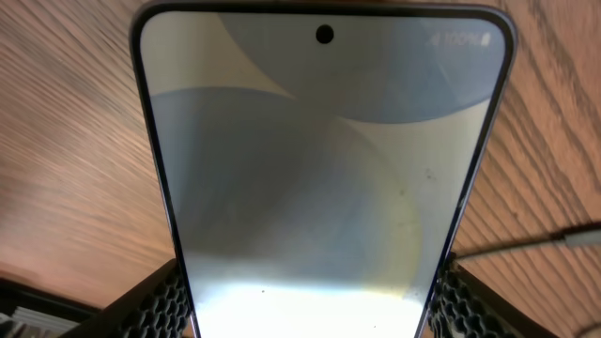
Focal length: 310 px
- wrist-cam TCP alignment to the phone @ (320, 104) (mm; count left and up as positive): [-5, 56]
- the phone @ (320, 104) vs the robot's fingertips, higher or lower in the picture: higher
